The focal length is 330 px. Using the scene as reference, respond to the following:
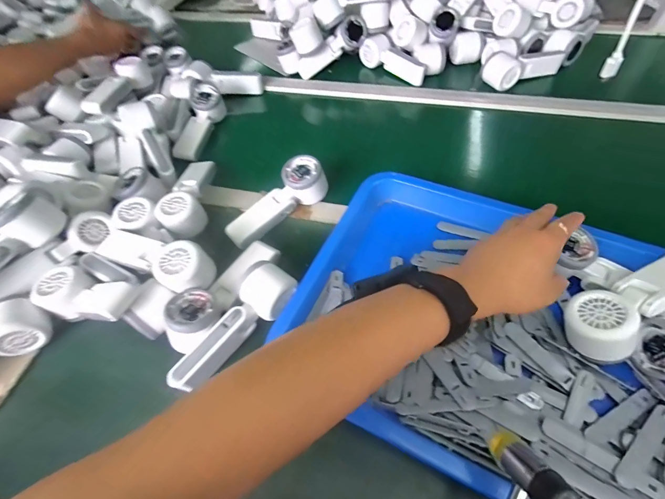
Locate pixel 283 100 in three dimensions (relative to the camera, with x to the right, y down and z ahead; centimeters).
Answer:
(-12.1, -36.7, 81.0)

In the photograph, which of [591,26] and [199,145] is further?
[591,26]

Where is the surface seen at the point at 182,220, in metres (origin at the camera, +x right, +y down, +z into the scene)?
(-0.220, -0.042, 0.483)

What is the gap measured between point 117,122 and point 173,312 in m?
0.451

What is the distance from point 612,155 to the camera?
139.7cm

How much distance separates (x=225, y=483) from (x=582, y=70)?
3.605 ft

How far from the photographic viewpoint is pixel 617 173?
1424mm

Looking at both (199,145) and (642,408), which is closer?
(642,408)

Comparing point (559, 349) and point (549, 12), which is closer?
point (559, 349)

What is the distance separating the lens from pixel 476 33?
2.322 ft

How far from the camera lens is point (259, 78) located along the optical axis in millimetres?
735

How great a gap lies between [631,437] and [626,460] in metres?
0.024

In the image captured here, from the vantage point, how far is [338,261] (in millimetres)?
438

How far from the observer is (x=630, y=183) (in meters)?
1.378

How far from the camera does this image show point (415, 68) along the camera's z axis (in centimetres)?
70.4

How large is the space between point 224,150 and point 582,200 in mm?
1642

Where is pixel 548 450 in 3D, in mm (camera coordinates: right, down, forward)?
(191, 178, 291)

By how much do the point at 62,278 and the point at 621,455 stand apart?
2.074ft

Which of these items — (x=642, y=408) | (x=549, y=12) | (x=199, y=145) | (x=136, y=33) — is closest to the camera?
(x=642, y=408)

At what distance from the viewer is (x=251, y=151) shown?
2.648 ft

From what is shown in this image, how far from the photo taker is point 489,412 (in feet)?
1.012

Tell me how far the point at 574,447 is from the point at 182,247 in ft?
1.484

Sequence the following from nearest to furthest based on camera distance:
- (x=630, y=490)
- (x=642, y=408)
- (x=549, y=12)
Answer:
(x=630, y=490) < (x=642, y=408) < (x=549, y=12)
